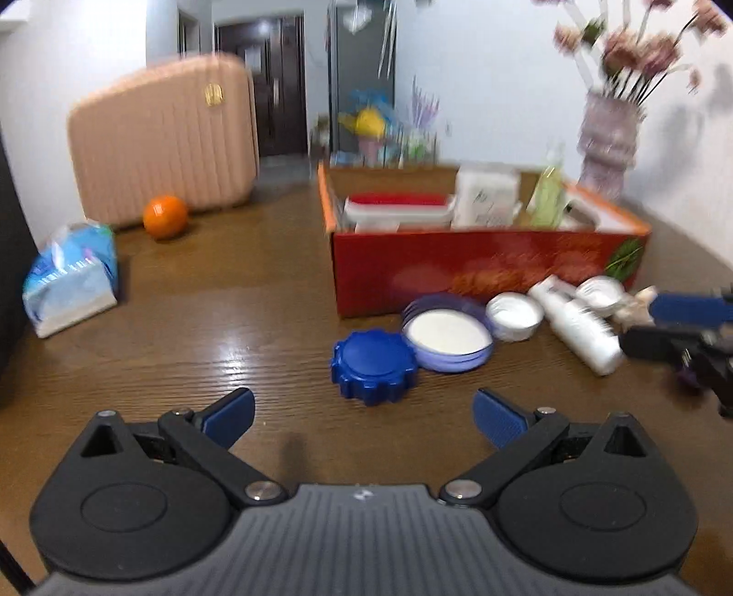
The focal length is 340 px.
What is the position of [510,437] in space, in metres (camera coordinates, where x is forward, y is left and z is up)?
(0.099, -0.048, -0.043)

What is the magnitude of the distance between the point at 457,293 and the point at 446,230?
56mm

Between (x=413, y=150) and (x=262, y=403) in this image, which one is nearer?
(x=262, y=403)

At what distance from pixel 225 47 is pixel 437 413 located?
16.052 feet

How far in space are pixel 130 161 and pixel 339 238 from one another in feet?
1.29

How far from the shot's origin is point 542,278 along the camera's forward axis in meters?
0.26

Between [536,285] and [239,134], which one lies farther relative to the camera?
[239,134]

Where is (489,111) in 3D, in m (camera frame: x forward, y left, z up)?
(1.279, -0.557, 0.869)

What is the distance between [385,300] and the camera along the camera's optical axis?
9.78 inches

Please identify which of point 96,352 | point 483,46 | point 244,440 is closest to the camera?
point 244,440

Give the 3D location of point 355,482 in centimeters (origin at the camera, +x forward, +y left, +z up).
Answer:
(14.9, 0.4, -8.5)

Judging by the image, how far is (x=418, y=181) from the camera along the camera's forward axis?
1.358 ft

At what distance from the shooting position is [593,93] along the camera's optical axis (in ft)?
1.50

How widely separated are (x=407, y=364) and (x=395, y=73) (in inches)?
118.12

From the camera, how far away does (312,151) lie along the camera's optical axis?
3.98 m

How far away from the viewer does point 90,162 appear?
0.35 m

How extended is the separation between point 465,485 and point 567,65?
123.7cm

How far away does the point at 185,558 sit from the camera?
0.121 ft

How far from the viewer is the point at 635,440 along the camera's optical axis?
6.6 cm

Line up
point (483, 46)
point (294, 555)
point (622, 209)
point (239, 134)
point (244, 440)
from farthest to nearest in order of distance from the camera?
point (483, 46), point (622, 209), point (239, 134), point (244, 440), point (294, 555)

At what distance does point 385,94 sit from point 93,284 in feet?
9.65

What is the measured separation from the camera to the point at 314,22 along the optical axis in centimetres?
320.1

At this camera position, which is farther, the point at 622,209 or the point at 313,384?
the point at 622,209
